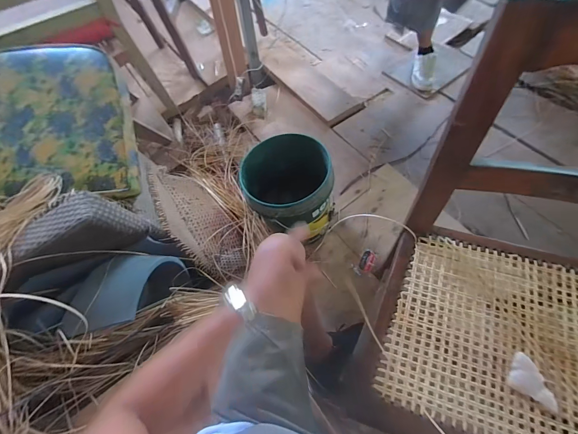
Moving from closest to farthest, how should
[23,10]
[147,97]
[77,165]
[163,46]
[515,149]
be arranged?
[77,165]
[23,10]
[515,149]
[147,97]
[163,46]

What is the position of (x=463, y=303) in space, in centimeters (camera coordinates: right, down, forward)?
(33.2, 16.4, 54.3)

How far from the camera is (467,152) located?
41.0 cm

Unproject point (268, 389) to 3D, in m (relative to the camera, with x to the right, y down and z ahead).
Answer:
(-0.036, 0.300, 0.500)

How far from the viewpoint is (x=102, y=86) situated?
0.778 metres

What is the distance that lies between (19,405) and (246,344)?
0.449 metres

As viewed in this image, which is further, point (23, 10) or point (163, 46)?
point (163, 46)

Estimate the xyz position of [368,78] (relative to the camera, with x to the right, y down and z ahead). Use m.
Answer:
(0.415, -0.725, 1.502)

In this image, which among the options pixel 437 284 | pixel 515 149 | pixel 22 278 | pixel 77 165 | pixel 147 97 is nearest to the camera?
pixel 437 284

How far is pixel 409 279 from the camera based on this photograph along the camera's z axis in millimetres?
573

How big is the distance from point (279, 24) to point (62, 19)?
3.982ft

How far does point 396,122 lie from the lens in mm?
1301

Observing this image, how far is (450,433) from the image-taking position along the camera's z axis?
1.504 feet

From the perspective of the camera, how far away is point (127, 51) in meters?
1.111

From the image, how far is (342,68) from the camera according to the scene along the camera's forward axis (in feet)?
5.093

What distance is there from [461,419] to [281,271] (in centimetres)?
37.5

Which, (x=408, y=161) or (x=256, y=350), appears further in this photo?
(x=408, y=161)

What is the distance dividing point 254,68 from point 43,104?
103.5cm

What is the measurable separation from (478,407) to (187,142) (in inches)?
56.66

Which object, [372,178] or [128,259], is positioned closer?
[128,259]

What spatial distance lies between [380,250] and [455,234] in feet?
1.377

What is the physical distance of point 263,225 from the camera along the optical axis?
1.108 meters

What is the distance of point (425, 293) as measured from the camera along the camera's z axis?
1.830 ft
